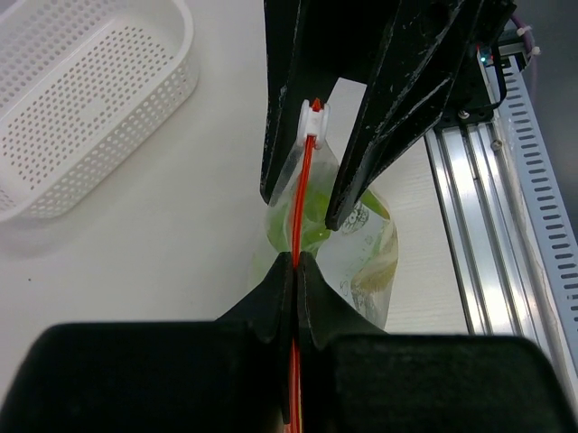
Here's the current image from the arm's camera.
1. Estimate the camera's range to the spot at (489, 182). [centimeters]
40.9
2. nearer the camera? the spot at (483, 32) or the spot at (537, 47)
spot at (483, 32)
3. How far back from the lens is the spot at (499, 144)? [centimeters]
41.2
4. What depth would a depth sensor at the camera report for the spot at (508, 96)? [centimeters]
42.8
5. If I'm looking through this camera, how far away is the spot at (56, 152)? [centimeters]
48.5
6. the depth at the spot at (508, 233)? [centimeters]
39.3
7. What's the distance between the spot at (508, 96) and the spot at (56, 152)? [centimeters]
59.9
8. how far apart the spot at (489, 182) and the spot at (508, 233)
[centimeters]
6.2
